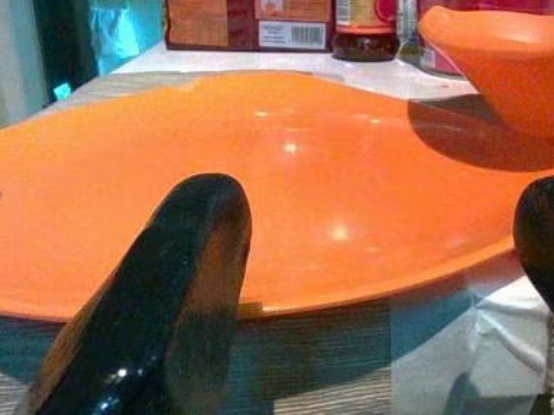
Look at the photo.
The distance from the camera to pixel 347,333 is 161 mm.
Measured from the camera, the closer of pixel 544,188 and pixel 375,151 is pixel 544,188.
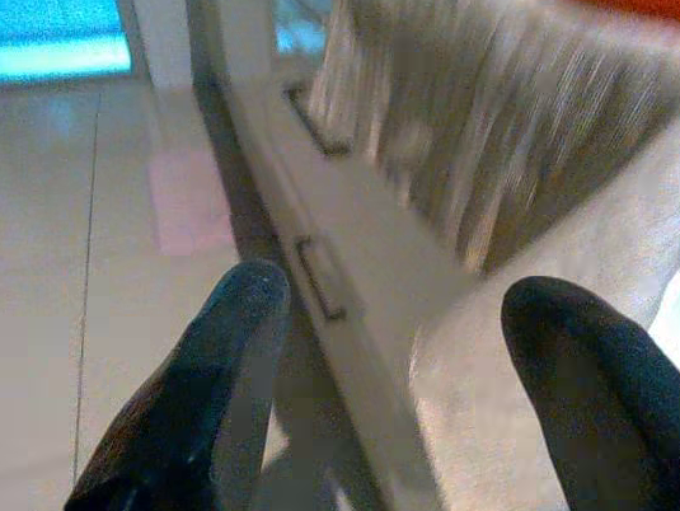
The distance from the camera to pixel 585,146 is 189 mm.
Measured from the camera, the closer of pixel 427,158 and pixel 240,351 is pixel 240,351.
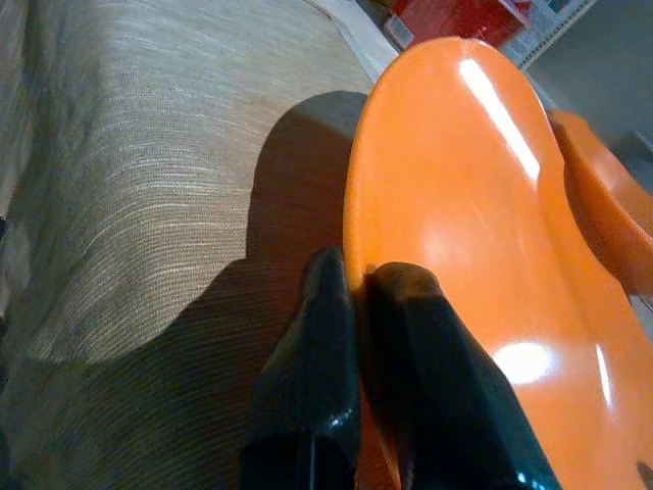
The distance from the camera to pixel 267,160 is 152 mm.
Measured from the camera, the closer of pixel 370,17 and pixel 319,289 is pixel 319,289.
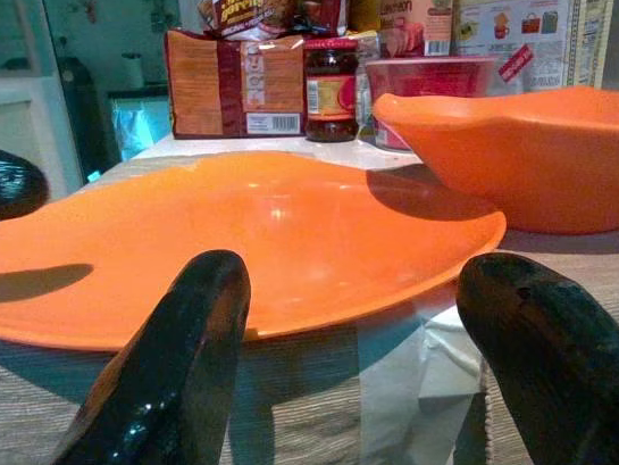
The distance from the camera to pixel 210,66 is 534 mm.
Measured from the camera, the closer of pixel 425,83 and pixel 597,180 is pixel 597,180.
